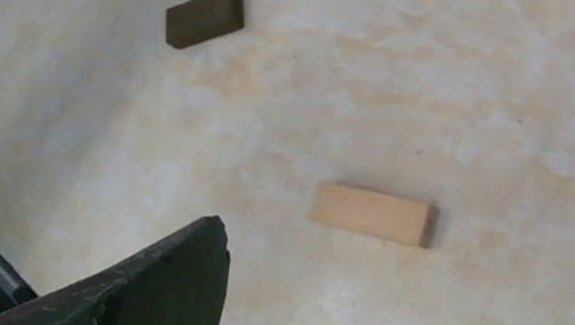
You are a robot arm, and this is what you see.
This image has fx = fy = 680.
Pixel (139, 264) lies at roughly 0.12m from the camera.
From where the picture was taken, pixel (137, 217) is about 0.51m away.
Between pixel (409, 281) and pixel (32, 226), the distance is 0.31m.
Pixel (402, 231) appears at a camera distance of 0.39m.
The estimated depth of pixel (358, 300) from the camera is 0.41m.
